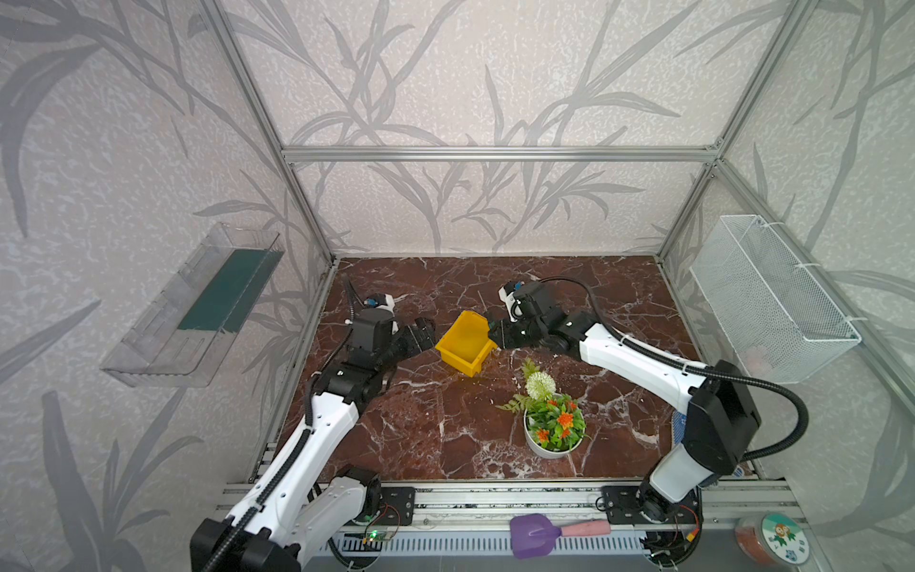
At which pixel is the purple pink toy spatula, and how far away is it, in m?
(533, 534), 0.706 m
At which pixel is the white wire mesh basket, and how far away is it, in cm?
(781, 322), 64.5 cm
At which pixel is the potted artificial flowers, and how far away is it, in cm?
(555, 421), 68.5 cm
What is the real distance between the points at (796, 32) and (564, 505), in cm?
112.4
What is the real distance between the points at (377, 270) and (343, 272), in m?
0.12
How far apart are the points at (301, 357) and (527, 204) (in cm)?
82.3
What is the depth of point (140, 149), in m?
0.59
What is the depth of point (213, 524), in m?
0.39
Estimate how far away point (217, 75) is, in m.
0.76
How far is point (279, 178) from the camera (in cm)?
98.6
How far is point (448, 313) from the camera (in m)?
1.09
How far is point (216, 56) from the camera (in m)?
0.75
